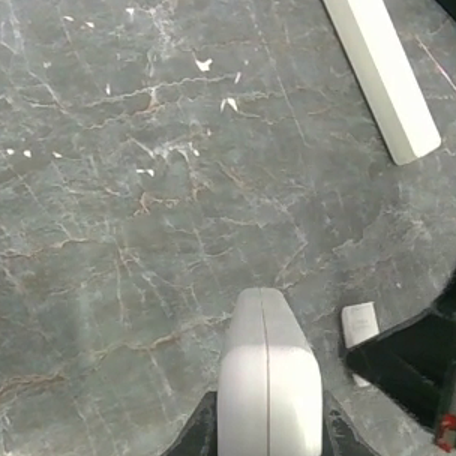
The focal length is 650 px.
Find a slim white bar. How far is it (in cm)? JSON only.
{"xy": [374, 57], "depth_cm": 41.6}
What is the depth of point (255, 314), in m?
0.133
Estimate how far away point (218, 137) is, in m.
0.352
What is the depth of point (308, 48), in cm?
40.7
